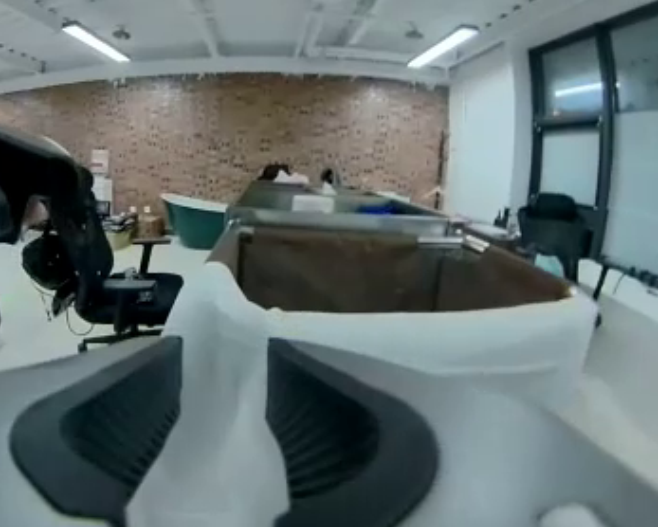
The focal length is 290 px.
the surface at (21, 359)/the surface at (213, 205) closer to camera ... surface at (21, 359)
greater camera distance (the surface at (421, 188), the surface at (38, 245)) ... surface at (421, 188)
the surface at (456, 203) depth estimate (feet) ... 13.2
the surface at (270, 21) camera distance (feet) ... 8.2
